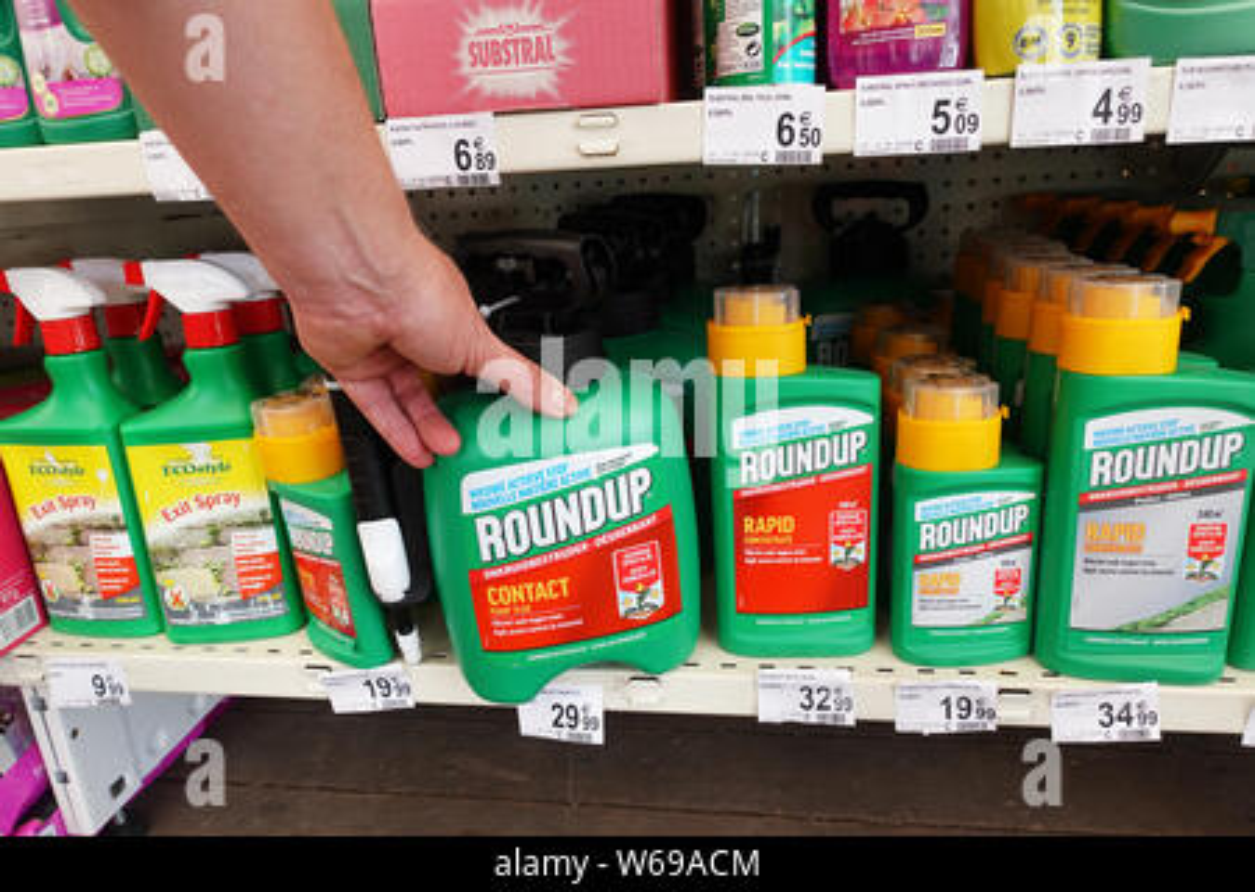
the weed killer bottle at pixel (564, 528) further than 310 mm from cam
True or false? true
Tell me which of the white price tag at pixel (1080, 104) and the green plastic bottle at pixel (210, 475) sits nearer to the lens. I'd say the white price tag.
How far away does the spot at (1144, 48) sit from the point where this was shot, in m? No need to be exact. I'd estimate 0.68 m.
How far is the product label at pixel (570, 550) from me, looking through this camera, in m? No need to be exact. 0.75 m from the camera.
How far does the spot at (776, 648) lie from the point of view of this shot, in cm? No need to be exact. 81 cm.
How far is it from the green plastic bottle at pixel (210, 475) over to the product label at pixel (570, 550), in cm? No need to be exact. It comes to 28 cm.
